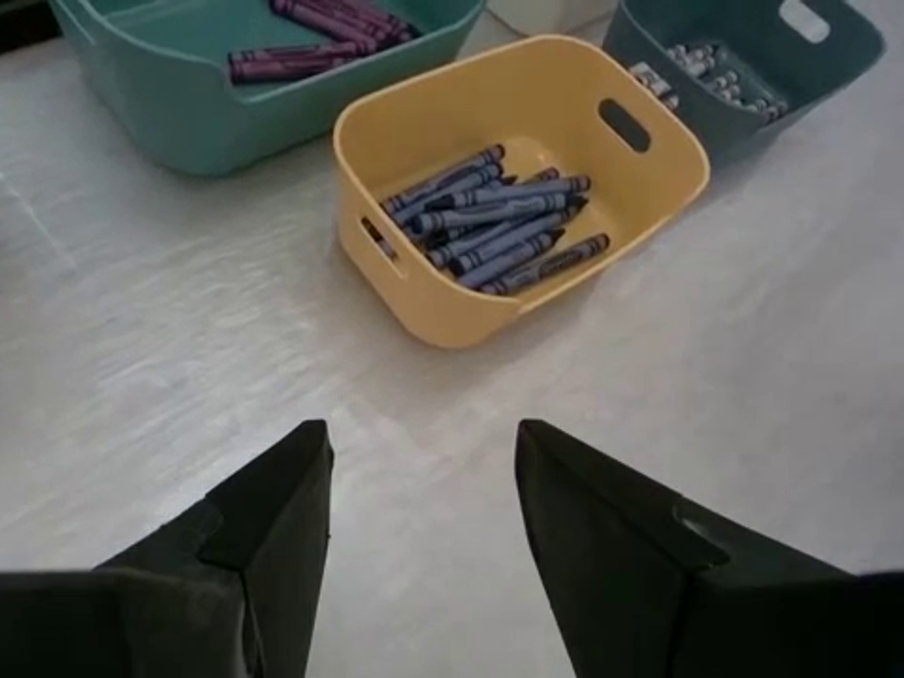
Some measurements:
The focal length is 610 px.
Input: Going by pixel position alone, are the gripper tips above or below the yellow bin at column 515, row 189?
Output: Below
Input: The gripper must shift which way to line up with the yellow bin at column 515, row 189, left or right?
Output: Right
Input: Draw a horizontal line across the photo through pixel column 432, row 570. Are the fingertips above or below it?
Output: Above
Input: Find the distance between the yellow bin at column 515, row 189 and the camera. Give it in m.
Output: 0.297 meters
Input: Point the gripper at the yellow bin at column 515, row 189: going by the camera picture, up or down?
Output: Up
